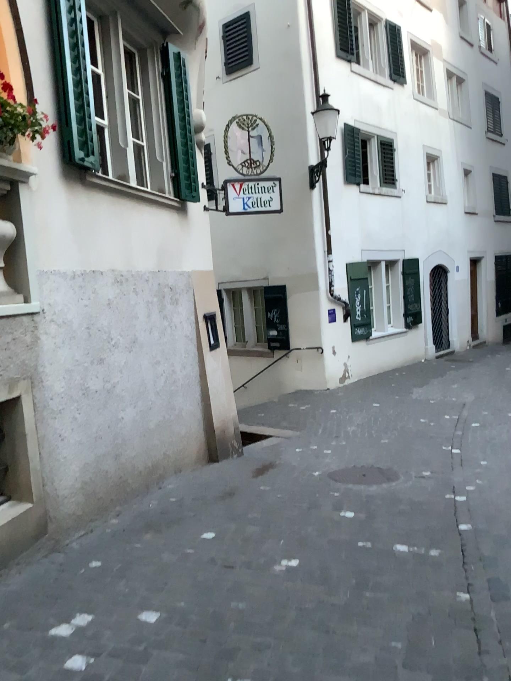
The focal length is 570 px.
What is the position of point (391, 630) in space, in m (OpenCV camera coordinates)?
(0.63, 1.36, 2.59)

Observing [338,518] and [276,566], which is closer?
[276,566]

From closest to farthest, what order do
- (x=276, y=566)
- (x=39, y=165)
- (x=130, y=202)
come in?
1. (x=276, y=566)
2. (x=39, y=165)
3. (x=130, y=202)

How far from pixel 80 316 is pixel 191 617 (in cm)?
228

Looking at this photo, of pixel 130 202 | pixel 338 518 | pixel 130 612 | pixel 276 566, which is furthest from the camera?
pixel 130 202

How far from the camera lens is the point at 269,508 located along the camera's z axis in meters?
4.46

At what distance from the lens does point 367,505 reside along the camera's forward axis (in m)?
4.47

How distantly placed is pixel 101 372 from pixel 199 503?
134 centimetres

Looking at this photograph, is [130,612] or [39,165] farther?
[39,165]

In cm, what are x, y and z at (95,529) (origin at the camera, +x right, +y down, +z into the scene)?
(-113, 140, 403)

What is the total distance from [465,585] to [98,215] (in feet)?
11.7

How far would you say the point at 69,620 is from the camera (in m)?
2.69

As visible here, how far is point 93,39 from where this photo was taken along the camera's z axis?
4.24 meters

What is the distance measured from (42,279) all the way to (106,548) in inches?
71.0

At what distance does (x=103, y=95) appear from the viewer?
445cm

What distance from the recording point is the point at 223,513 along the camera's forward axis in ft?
14.2

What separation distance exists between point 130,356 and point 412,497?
8.63 feet

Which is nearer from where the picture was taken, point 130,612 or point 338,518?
point 130,612

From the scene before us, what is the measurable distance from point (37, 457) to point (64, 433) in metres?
0.31

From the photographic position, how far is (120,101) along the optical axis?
4.78 metres

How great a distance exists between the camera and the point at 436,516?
419cm

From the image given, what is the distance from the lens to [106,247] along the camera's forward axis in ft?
15.0

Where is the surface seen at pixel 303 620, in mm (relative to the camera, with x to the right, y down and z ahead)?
(232, 1360, 2686)
